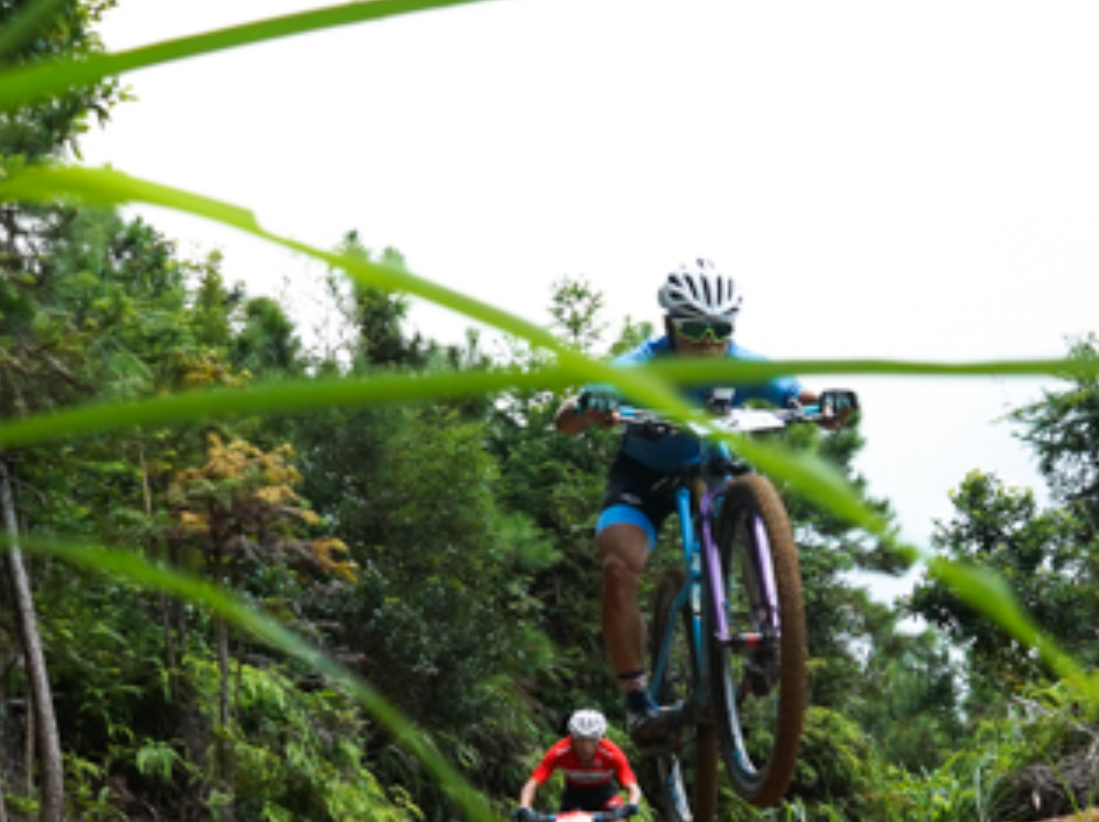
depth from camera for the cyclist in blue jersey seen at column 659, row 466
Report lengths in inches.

180.6 in.

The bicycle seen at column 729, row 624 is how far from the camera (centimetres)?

448.2 cm.

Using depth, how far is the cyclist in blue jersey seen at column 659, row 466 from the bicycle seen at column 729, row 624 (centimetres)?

41.8 cm.

